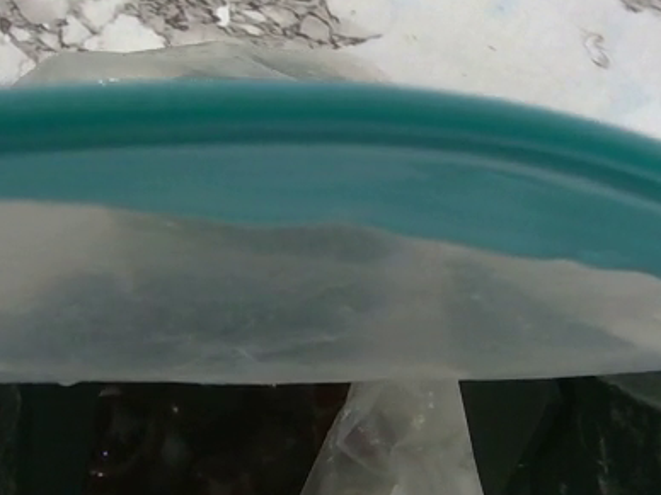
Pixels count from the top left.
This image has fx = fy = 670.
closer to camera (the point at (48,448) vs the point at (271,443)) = point at (48,448)
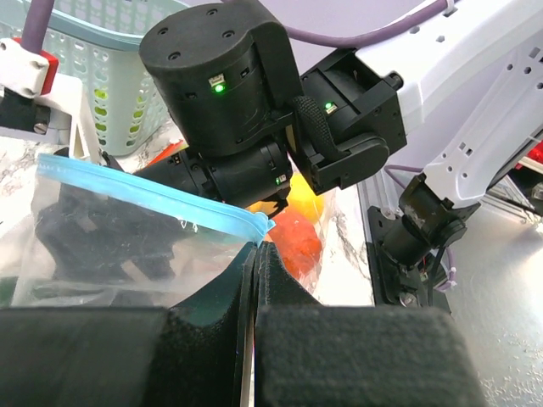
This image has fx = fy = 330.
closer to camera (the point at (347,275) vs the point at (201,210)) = point at (201,210)
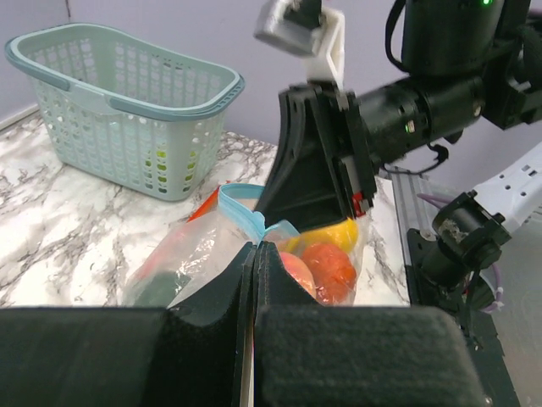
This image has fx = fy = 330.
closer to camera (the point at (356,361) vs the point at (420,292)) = point at (356,361)
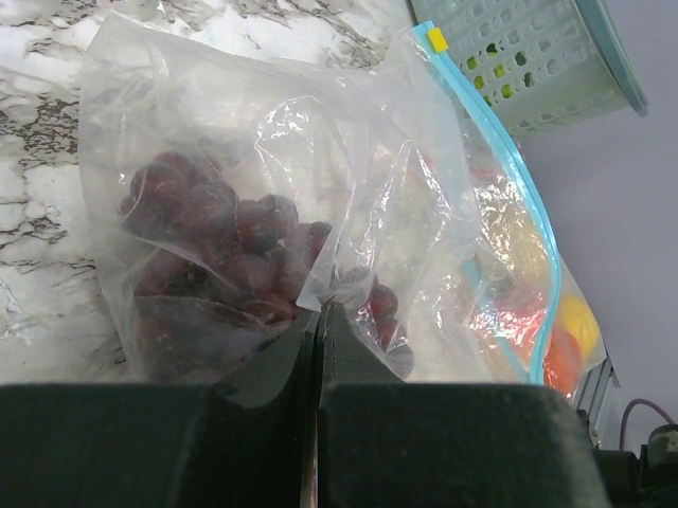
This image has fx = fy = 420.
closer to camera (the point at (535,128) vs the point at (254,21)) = point at (254,21)
